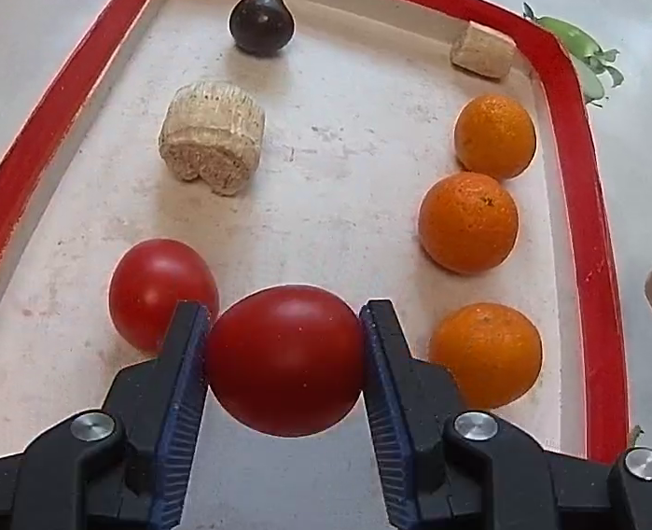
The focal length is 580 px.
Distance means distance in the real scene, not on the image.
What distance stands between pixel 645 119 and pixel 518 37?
10.7cm

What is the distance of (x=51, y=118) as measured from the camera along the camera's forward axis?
168 millimetres

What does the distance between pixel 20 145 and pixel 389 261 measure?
13.0 cm

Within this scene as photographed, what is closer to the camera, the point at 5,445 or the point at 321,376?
the point at 321,376

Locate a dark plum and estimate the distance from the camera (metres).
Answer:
[260,22], 0.221 metres

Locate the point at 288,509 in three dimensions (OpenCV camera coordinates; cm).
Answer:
(-0.9, 7.0, 15.4)

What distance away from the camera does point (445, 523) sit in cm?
7.2

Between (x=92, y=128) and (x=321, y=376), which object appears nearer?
(x=321, y=376)

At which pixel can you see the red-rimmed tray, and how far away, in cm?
(584, 155), 22.8 cm

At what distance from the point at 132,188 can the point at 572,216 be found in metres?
0.175

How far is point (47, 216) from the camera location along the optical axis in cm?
17.6

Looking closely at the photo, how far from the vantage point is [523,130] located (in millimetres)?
216

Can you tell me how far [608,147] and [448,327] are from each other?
173mm

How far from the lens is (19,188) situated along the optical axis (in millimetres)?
158

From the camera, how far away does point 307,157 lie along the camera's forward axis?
217 mm

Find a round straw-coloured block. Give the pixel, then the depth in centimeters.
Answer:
[211, 150], 17.5 centimeters

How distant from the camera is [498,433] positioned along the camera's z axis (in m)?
0.081

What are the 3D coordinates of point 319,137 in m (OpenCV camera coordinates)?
(-0.002, -0.050, 0.224)

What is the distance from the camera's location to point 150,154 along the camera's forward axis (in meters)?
0.199

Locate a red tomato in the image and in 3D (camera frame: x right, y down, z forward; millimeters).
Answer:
(285,360), at (-7, 18, 107)

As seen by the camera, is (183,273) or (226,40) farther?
(226,40)
